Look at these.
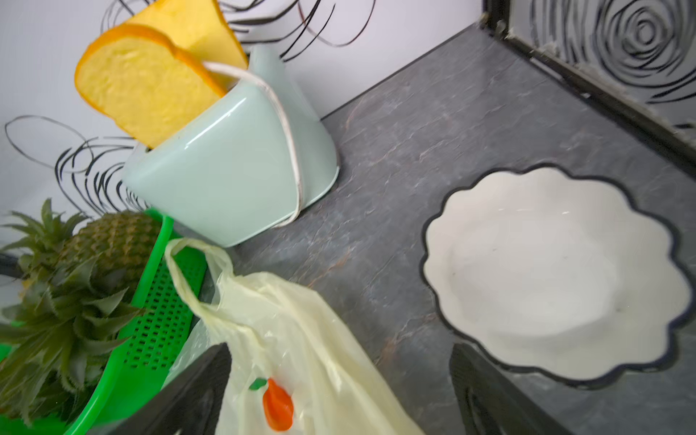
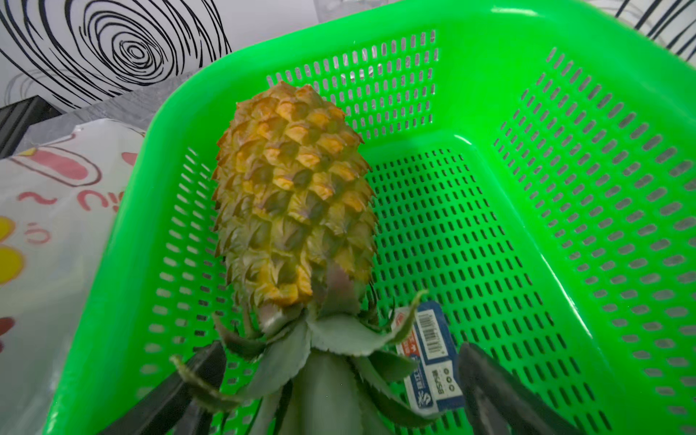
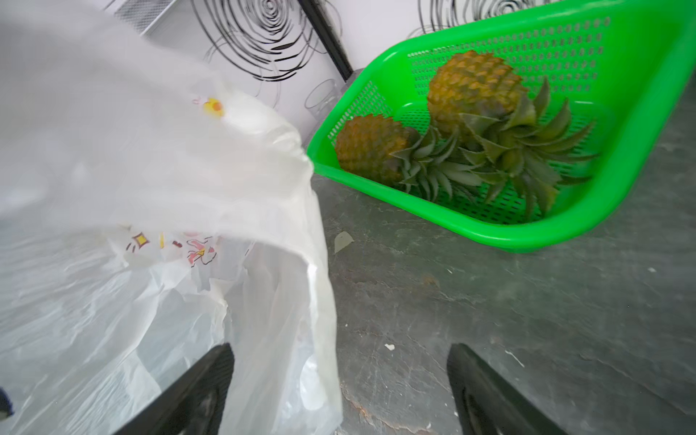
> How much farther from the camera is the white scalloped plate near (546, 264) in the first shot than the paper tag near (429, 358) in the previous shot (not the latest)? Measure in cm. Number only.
3.8
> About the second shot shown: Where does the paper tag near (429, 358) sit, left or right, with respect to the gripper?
right
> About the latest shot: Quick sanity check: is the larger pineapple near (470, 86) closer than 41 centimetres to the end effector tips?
Yes.
